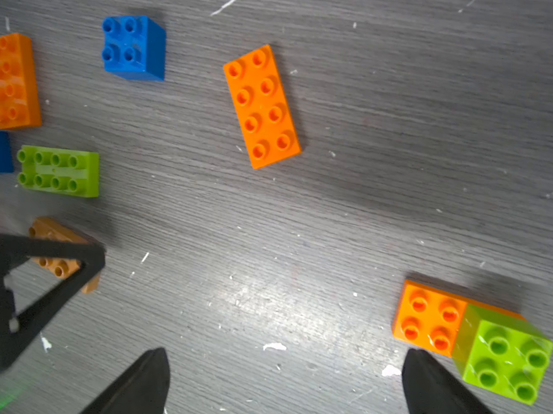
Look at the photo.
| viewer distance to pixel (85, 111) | 9 inches |
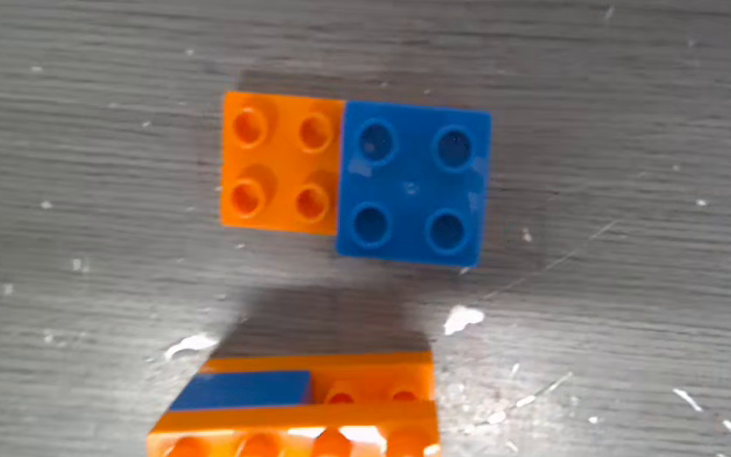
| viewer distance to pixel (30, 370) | 7 inches |
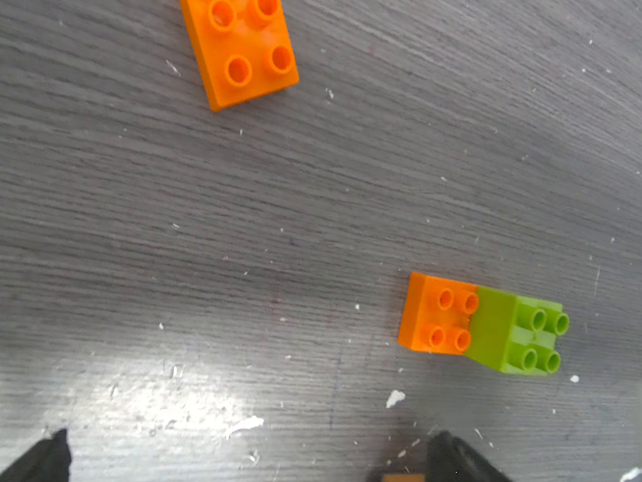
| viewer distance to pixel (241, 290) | 6 inches |
